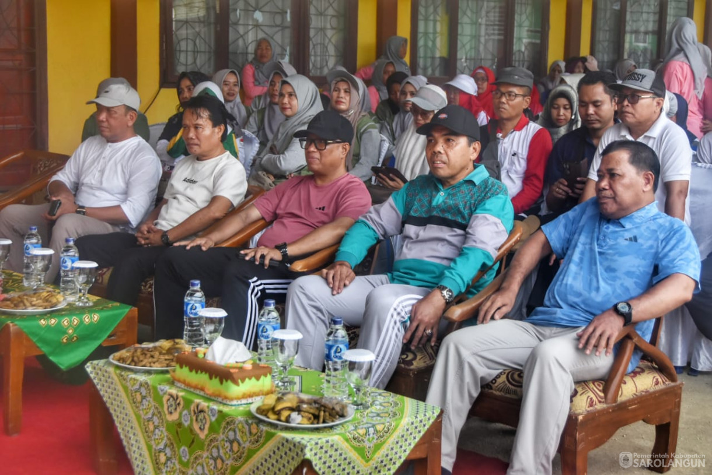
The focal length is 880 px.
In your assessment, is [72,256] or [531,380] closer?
[531,380]

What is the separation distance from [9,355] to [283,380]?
1244mm

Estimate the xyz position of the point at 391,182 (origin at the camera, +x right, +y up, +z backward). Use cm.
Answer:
(19, 30, -472)

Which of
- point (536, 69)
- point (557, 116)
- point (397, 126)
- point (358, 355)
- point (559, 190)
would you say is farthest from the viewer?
point (536, 69)

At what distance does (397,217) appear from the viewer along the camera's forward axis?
3783mm

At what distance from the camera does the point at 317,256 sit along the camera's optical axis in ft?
12.6

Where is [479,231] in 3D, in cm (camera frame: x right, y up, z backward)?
(48, 2, -339)

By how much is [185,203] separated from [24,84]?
3.69m

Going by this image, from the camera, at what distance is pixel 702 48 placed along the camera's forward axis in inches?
284

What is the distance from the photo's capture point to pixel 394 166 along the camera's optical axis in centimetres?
533

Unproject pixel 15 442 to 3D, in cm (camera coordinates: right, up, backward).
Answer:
(-127, -76, -326)

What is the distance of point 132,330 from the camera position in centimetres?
358

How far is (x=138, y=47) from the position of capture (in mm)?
7875

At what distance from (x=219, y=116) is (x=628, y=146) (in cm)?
224

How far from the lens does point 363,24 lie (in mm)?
9078

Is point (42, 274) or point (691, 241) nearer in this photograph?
point (691, 241)

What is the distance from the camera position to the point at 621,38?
10.6m

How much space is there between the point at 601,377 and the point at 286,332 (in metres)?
1.07

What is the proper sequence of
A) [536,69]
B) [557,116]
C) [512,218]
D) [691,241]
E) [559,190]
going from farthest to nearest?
[536,69] → [557,116] → [559,190] → [512,218] → [691,241]

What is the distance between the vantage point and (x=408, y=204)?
3.74 metres

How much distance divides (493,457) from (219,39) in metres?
6.14

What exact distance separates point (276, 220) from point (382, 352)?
1.25 meters
